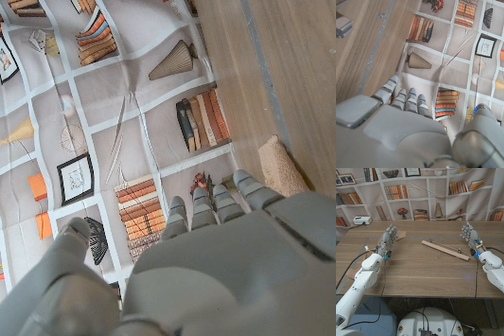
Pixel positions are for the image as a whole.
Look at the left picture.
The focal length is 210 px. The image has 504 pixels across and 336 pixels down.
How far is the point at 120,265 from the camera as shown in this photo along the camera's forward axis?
50.9 centimetres

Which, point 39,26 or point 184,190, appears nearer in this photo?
point 184,190

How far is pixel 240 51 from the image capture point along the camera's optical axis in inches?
12.37

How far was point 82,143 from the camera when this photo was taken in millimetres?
565

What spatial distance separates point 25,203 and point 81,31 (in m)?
0.47

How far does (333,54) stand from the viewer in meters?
0.14

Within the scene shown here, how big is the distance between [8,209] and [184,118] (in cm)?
52.3

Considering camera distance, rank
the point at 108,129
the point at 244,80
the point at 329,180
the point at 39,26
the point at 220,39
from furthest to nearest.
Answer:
1. the point at 39,26
2. the point at 108,129
3. the point at 220,39
4. the point at 244,80
5. the point at 329,180

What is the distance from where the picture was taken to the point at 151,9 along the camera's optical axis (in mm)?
575

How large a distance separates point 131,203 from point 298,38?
44.0 cm

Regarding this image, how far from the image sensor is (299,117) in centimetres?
20.3

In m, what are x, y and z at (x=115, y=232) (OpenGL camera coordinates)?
(-0.131, -0.148, -0.521)

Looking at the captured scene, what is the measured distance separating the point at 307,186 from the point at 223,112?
331 mm

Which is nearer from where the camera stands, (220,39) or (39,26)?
(220,39)

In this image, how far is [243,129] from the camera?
39.0cm

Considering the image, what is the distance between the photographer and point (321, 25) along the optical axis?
0.494 ft

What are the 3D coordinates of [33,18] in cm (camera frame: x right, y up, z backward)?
(-41.4, 42.2, -65.5)
